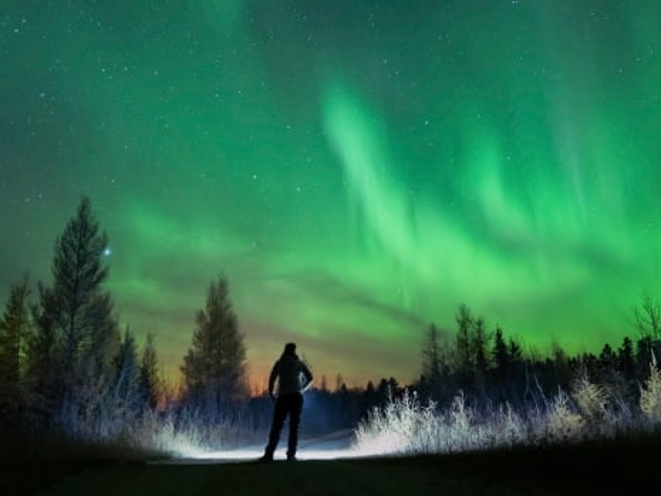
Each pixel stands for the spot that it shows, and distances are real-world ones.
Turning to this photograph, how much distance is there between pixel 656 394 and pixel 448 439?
412 centimetres

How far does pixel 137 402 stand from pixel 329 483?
44.9ft

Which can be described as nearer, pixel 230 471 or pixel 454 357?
pixel 230 471

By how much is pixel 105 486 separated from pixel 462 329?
56143 millimetres

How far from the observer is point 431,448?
1264 centimetres

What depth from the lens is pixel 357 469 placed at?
7765 mm

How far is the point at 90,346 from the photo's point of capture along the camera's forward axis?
28.2 meters

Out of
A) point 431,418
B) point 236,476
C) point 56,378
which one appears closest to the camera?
point 236,476

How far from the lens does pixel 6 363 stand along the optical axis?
39.8 meters

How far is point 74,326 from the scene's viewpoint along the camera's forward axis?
91.0 feet

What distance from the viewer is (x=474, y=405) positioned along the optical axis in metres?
15.4

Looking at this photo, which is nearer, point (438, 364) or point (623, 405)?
point (623, 405)

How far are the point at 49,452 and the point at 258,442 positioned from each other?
24202 millimetres

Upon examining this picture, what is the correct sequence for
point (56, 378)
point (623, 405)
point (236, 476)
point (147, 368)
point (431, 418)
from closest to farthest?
point (236, 476) < point (623, 405) < point (431, 418) < point (56, 378) < point (147, 368)

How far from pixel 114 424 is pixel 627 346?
72.8 metres

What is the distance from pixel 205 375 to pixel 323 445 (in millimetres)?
17830

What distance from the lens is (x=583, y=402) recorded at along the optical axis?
11.6 meters

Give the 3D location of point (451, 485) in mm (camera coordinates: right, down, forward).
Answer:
(1289, 2540, 6168)

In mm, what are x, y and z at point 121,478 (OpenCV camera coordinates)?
(-2535, 2795, 6892)

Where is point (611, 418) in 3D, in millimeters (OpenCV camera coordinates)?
(4900, 2977, 10131)

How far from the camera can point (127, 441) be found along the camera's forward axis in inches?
534

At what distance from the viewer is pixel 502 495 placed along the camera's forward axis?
5469 millimetres

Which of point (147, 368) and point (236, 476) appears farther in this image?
point (147, 368)
